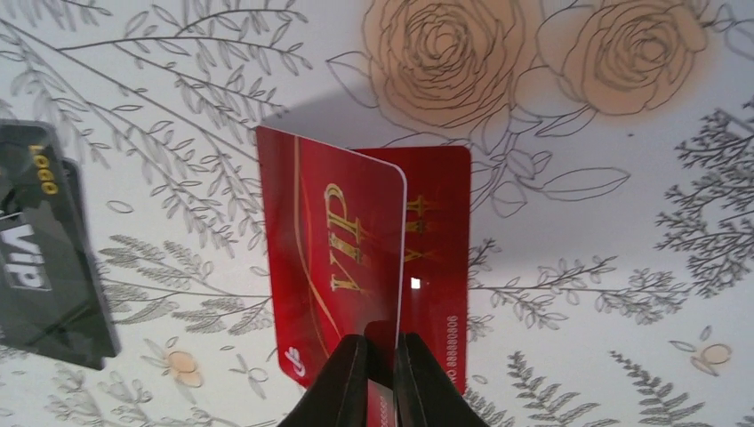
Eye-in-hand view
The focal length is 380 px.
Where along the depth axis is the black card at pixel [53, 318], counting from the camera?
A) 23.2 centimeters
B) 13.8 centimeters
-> B
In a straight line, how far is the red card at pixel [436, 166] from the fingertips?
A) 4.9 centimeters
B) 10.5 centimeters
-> A
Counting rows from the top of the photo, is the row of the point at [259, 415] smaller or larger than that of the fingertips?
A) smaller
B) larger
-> B
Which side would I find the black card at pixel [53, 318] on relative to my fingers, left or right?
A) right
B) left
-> B
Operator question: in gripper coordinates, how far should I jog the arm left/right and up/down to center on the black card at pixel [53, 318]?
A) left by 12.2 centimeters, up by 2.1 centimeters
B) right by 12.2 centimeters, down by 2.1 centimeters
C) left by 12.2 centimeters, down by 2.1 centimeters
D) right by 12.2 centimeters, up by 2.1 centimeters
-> C
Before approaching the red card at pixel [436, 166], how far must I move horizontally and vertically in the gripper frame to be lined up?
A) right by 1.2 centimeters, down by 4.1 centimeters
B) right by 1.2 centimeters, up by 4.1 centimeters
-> B
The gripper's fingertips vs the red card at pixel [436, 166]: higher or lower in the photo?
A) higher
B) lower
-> B
